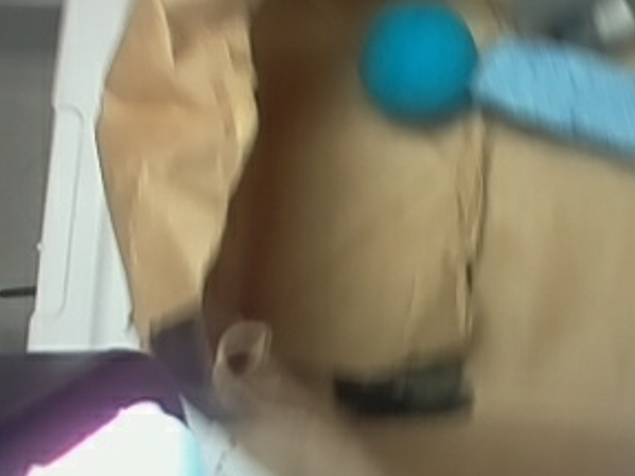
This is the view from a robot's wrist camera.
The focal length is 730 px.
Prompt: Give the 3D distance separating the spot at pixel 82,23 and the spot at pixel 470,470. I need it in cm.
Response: It comes to 23.1 cm.

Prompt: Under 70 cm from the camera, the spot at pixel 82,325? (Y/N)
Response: Y

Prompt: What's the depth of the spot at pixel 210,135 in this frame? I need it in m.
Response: Looks like 0.178 m.

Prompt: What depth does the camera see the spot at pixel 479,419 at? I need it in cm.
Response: The spot at pixel 479,419 sits about 26.4 cm away.

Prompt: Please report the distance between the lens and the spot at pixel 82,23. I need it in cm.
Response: Its depth is about 30.3 cm.

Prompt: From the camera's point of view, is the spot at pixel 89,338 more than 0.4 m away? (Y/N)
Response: N

